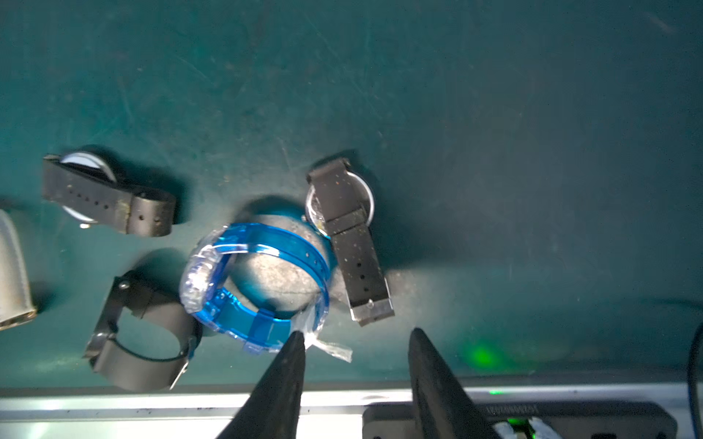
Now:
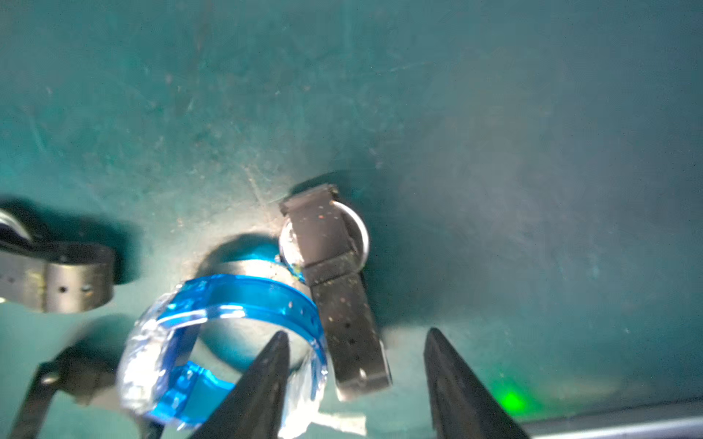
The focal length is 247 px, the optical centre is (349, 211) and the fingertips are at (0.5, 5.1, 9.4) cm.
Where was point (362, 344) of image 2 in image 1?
[370, 279]
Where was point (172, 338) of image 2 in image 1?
[219, 262]
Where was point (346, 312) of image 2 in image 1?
[357, 254]
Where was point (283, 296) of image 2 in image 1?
[301, 246]
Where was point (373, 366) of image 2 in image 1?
[379, 296]
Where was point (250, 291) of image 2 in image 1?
[277, 238]
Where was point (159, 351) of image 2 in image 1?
[211, 269]
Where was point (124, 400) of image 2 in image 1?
[183, 298]
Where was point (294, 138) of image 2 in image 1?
[320, 120]
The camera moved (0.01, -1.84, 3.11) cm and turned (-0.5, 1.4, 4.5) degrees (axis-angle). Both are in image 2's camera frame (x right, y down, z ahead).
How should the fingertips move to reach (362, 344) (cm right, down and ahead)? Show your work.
Match in image 1: (370, 279)
Lens distortion: small
Corrected for the turn = (370, 279) rotated by (0.5, -1.4, -4.5) degrees = (369, 275)
Disparity in y = 275 - 344 = -69 px
Pixels from centre = 275 - 211 = 64 px
Depth = (focal length * move down - pixels from centre * move ahead) / disparity = (247 * (-1.84) - 64 * 3.11) / (-69) = (-454.48 - 199.04) / (-69) = -653.52 / (-69) = 9.5 cm
Right of the camera ~ 0.5 cm
Down from the camera ~ 4.8 cm
Offset = (right, down, depth) - fingertips = (0.5, 4.8, 9.5) - (0.5, 5.1, 9.4) = (0.0, -0.3, 0.1) cm
Is that point where the fingertips would close? yes
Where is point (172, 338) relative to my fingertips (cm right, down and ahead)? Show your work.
Match in image 1: (219, 262)
Lens distortion: small
Corrected for the turn = (219, 262) rotated by (0.5, -1.4, -4.5) degrees = (216, 271)
Disparity in y = 271 - 338 = -67 px
Pixels from centre = 271 - 211 = 60 px
Depth = (focal length * move down - pixels from centre * move ahead) / disparity = (247 * (-1.84) - 60 * 3.11) / (-67) = (-454.48 - 186.6) / (-67) = -641.08 / (-67) = 9.6 cm
Right of the camera ~ -6.9 cm
Down from the camera ~ 4.6 cm
Offset = (right, down, depth) - fingertips = (-6.9, 4.6, 9.6) - (0.5, 5.1, 9.4) = (-7.4, -0.5, 0.2) cm
Is that point where the fingertips would close? no
